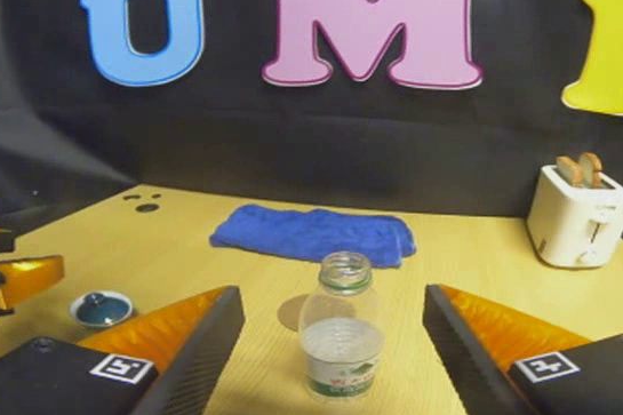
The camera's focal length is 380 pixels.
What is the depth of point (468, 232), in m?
0.68
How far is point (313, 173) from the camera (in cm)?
75.8
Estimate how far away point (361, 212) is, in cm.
77.0
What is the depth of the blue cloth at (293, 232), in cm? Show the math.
Real size ≈ 35.6 cm
Edge pixels: (220, 226), (413, 244)
Size in the image = √((413 − 220)² + (244 − 226)²) = 194 px
Distance = focal length × real size / size in the image = 380 × 35.6 / 194 = 69.7 cm
